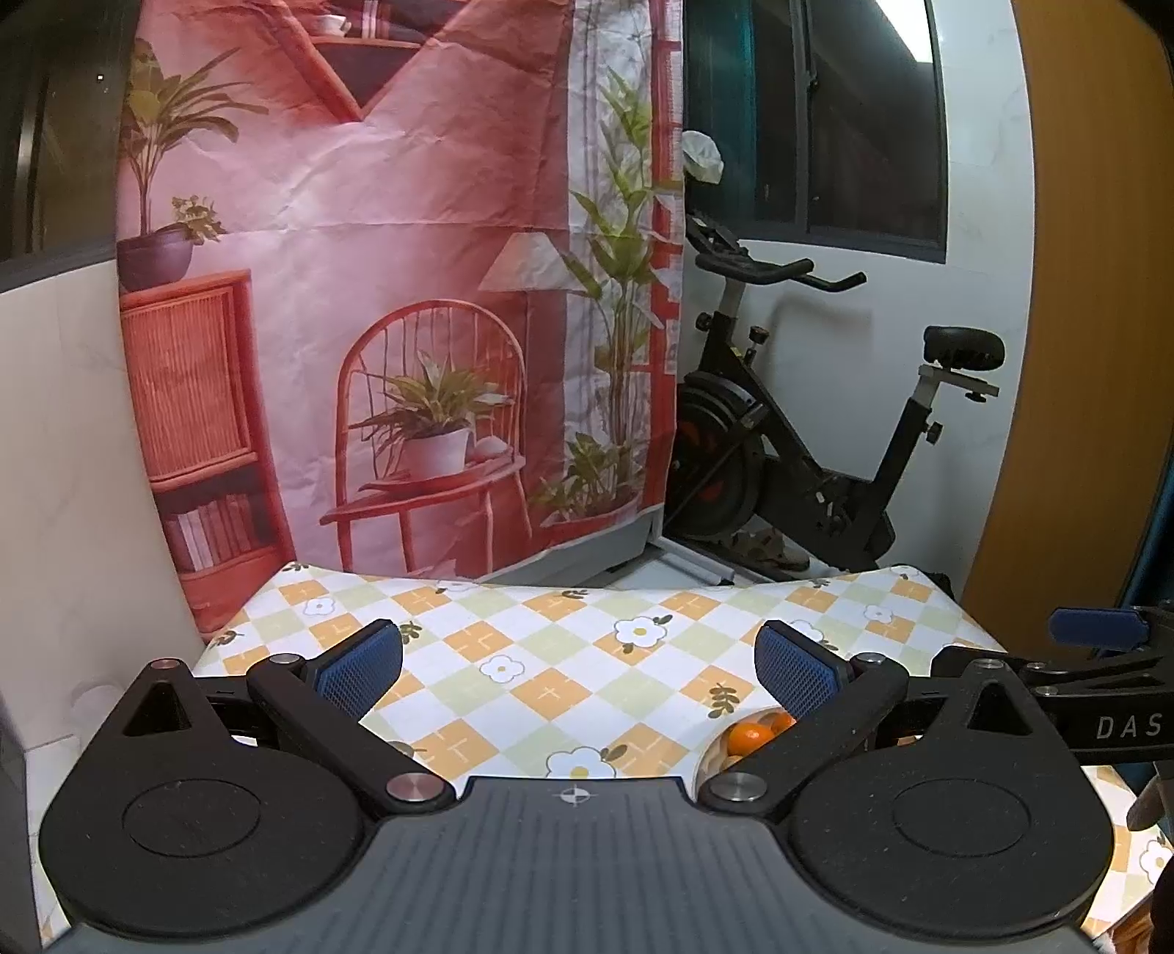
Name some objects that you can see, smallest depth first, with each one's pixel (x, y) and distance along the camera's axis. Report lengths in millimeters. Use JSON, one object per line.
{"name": "round bowl", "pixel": [712, 757], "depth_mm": 391}
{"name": "orange fruit", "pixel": [744, 738], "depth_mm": 391}
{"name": "black exercise bike", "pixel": [737, 456], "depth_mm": 1460}

